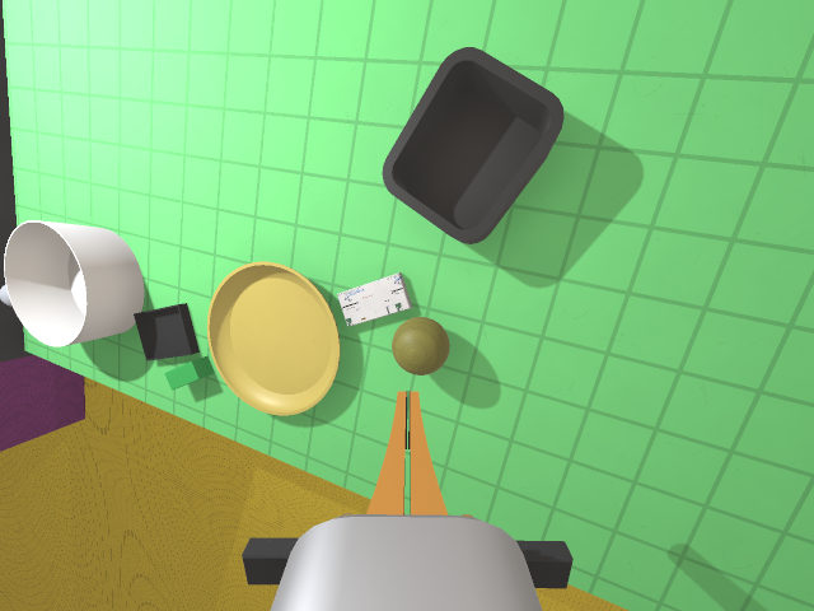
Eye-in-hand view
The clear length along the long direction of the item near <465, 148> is 105 millimeters.
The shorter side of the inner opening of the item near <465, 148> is 89 millimeters.
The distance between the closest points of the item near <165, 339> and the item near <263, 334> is 47 millimeters.
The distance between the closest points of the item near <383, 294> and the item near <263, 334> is 10 millimeters.
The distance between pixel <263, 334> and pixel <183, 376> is 132 millimeters.
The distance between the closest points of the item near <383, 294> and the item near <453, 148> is 60 millimeters.
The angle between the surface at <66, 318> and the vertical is 3 degrees.
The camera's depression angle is 72 degrees.
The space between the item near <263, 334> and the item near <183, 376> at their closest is 32 millimeters.
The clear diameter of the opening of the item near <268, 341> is 178 millimeters.
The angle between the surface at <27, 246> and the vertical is 1 degree.
